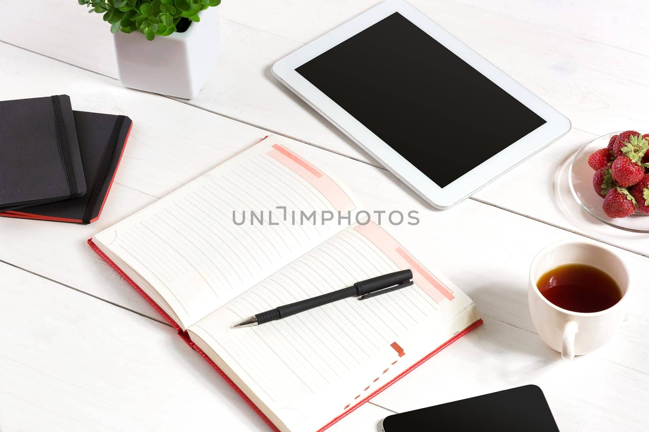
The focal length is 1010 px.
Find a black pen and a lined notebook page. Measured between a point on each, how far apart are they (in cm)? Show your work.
Black pen: at (336, 296), depth ~ 80.0 cm
Lined notebook page: at (214, 239), depth ~ 84.1 cm
Offset across the image ~ 11.0 cm
Depth offset = 84.1 - 80.0 = 4.1 cm
Distance = sqrt(offset across the image**2 + depth offset**2) = sqrt(11.0**2 + 4.1**2) = 11.7 cm
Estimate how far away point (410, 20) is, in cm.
101.5
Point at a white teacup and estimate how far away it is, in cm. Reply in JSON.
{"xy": [570, 322], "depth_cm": 74.7}
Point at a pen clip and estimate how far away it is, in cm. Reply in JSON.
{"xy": [386, 290], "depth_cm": 81.0}
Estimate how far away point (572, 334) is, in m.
0.750
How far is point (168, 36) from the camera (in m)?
0.900
